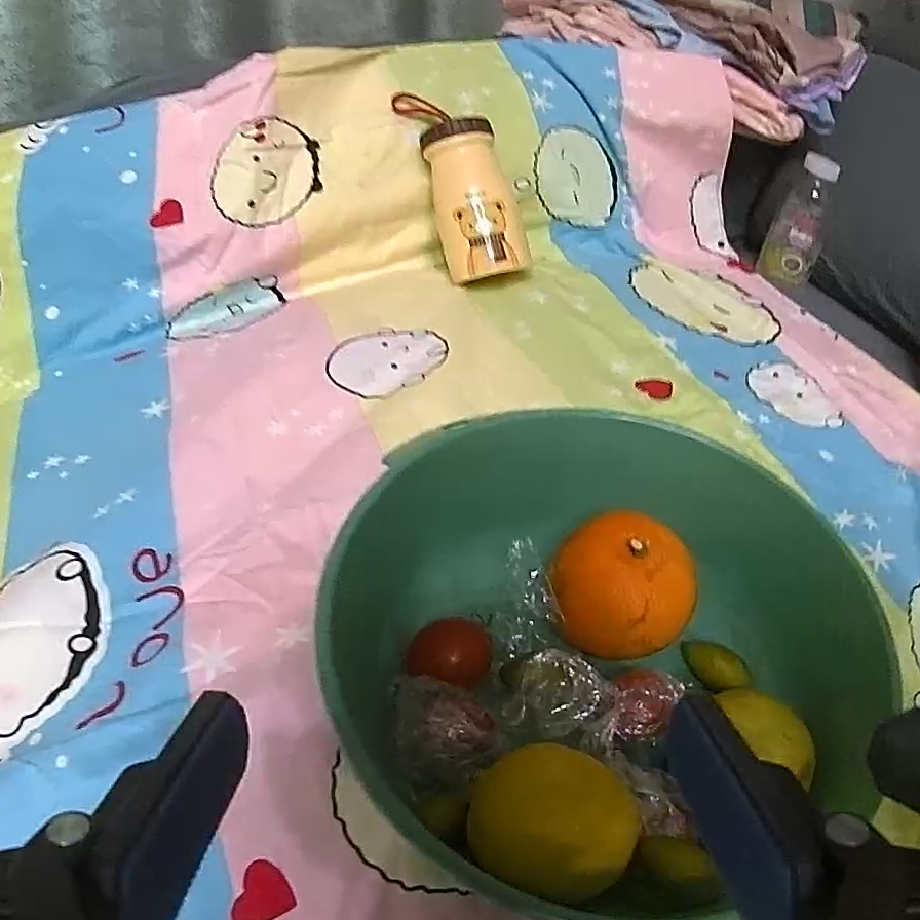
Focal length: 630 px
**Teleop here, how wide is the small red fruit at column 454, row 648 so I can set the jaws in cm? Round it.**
3 cm.

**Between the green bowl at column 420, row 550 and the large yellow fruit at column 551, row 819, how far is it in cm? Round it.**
12 cm.

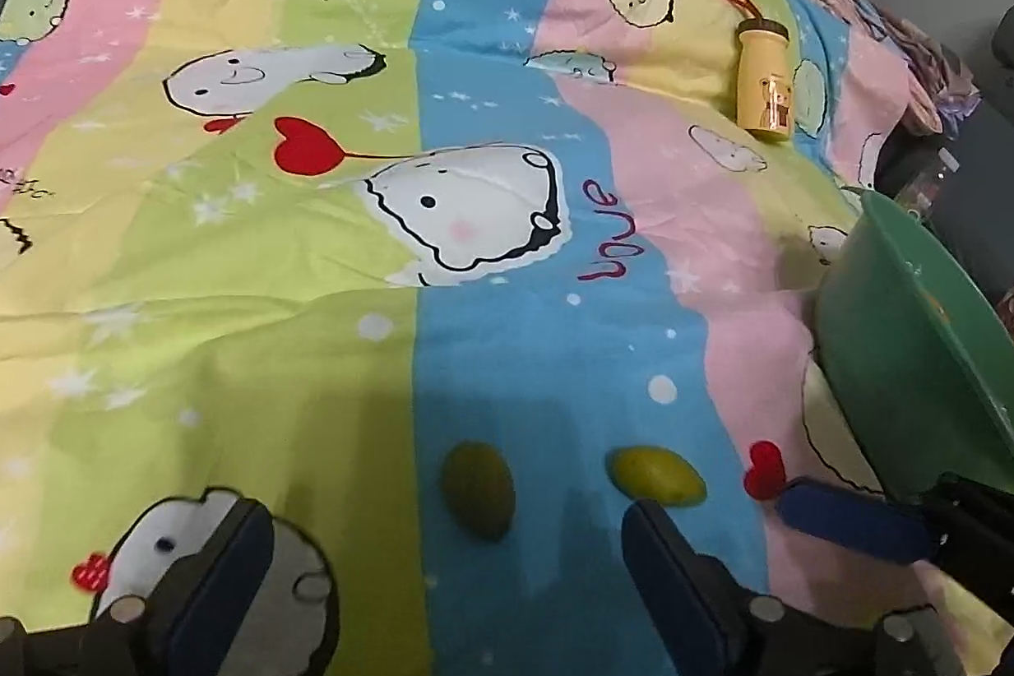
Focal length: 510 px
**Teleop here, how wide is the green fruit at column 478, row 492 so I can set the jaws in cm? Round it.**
2 cm.

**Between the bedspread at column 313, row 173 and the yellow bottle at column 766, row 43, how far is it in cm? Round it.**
51 cm.

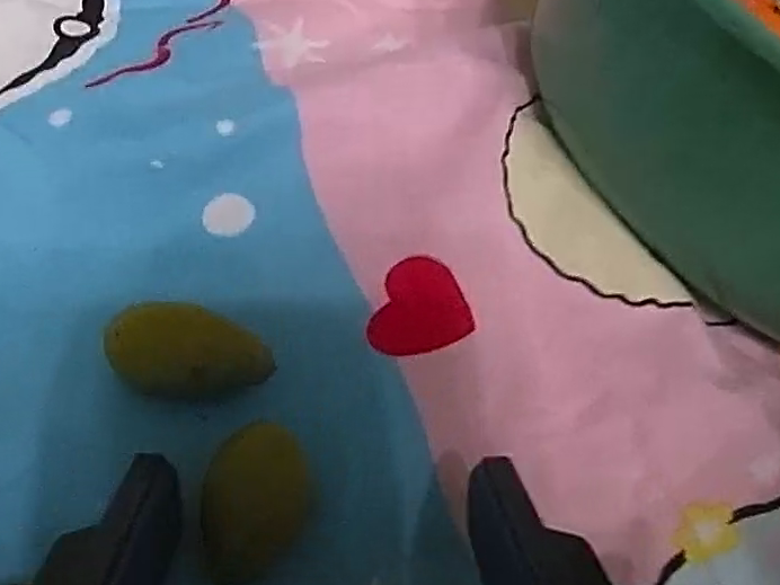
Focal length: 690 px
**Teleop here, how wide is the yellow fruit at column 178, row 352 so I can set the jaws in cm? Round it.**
2 cm.

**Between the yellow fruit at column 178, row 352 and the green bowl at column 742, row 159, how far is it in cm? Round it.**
13 cm.

